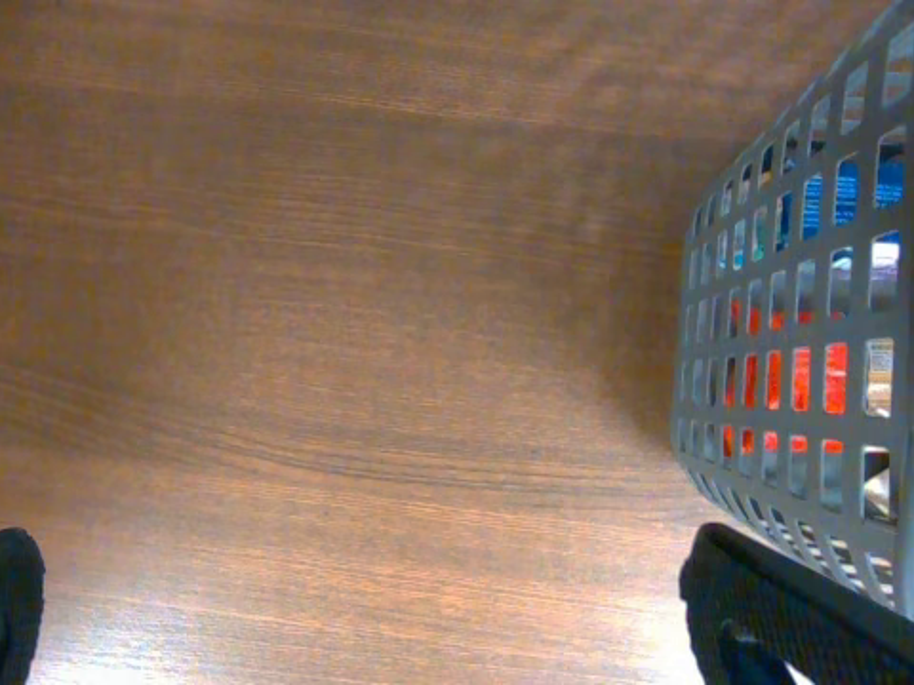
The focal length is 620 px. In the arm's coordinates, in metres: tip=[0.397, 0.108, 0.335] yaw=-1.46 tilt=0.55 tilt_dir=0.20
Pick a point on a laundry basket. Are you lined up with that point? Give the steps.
Laundry basket: pixel (882, 120)
Going straight down, the gripper lands at: (408, 436)
Error right in the image ≈ 0.152 m
Error up in the image ≈ 0.113 m
Image right, in the arm's axes = (cos(yaw), sin(yaw)) = (cos(-1.46), sin(-1.46)) = (0.111, -0.994)
Image up, in the arm's axes = (-sin(yaw), cos(yaw)) = (0.994, 0.111)
Move = error right * image right + error up * image up = 0.152 * (0.111, -0.994) + 0.113 * (0.994, 0.111) = (0.129, -0.139) m
New position = tip + move = (0.397, 0.108) + (0.129, -0.139) = (0.526, -0.031) m
Distance to move = sqrt(0.129^2 + (-0.139)^2) = 0.190 m
Lined up (within 0.02 m)? 0.190 >= 0.02, so no
